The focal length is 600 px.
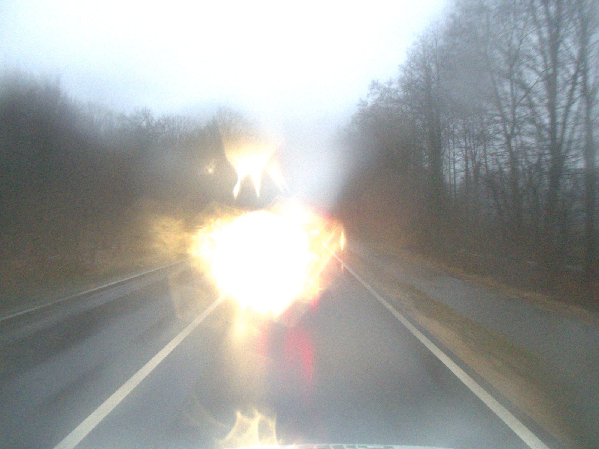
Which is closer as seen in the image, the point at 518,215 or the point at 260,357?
the point at 260,357

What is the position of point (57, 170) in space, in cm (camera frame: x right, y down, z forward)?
(-1249, -268, 3154)

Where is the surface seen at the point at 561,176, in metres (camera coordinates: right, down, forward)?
(10.56, -1.84, 24.08)

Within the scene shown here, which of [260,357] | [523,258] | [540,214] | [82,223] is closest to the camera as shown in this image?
[260,357]

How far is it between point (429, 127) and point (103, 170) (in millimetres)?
19508

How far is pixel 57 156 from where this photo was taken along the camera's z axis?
3170cm

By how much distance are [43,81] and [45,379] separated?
28.8 metres

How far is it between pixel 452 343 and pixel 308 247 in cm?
1689

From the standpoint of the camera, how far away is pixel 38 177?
104 feet

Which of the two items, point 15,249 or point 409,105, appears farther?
point 409,105

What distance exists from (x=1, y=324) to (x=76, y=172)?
76.0ft

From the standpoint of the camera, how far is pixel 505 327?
912cm

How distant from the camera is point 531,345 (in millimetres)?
7825

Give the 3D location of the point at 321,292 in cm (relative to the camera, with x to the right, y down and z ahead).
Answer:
(89, 267, 2492)

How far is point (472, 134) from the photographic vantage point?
27.1 meters

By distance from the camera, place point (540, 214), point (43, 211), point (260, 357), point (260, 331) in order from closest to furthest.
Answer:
point (260, 357) → point (260, 331) → point (540, 214) → point (43, 211)

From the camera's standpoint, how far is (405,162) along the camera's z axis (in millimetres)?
38147

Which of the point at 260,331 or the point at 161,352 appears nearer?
the point at 161,352

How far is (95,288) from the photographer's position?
48.2ft

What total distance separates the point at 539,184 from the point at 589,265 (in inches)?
375

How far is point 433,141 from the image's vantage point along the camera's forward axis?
123ft

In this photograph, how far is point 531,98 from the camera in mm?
23582

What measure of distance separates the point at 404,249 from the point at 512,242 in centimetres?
1685
